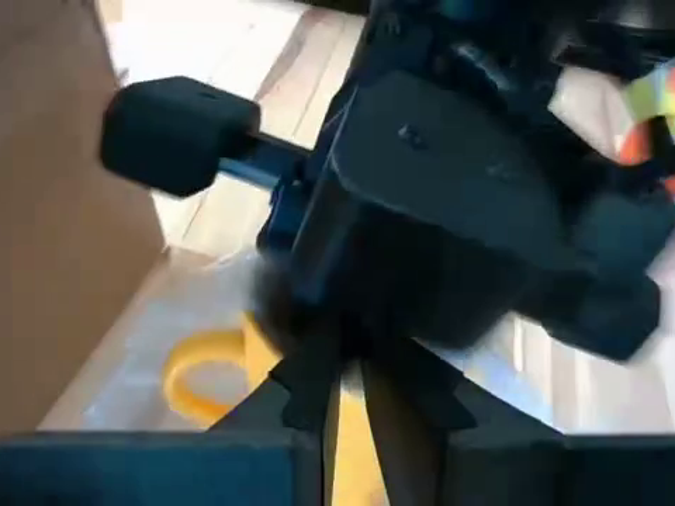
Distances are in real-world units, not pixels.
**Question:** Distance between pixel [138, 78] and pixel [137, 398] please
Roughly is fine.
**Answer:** 0.29 metres.

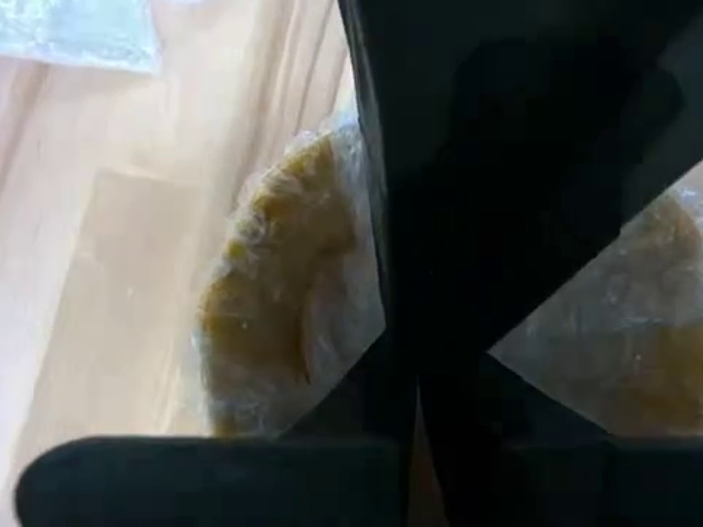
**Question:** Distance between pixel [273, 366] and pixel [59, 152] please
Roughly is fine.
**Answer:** 0.14 metres.

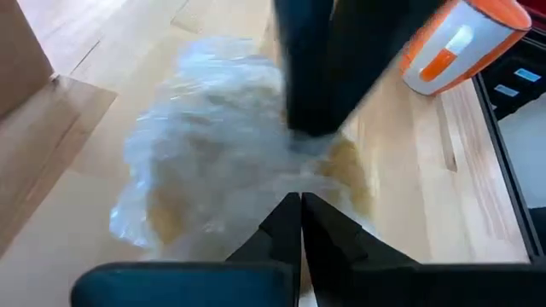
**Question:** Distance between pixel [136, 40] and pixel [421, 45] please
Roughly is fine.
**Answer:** 0.27 metres.

